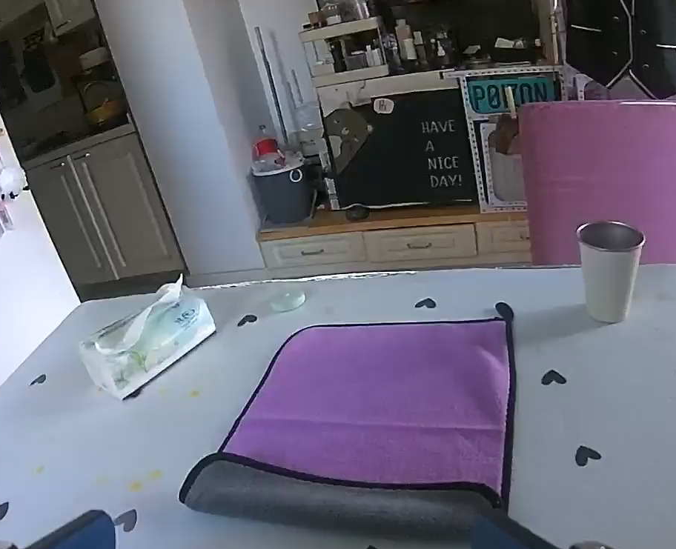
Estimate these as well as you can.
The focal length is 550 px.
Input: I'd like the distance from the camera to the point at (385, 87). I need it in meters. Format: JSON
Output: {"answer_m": 2.194}
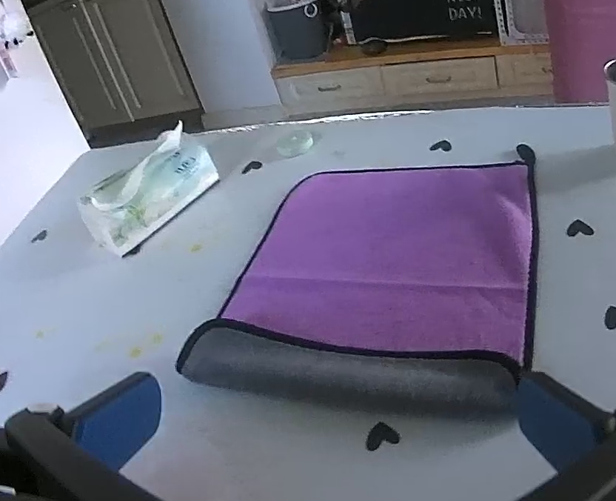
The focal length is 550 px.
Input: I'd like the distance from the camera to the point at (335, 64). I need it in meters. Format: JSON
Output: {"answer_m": 2.322}
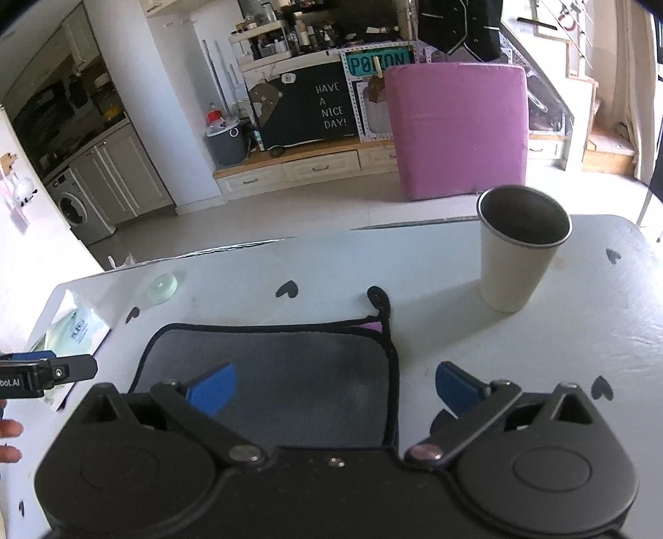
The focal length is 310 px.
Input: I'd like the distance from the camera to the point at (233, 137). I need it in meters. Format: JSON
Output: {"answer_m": 1.796}
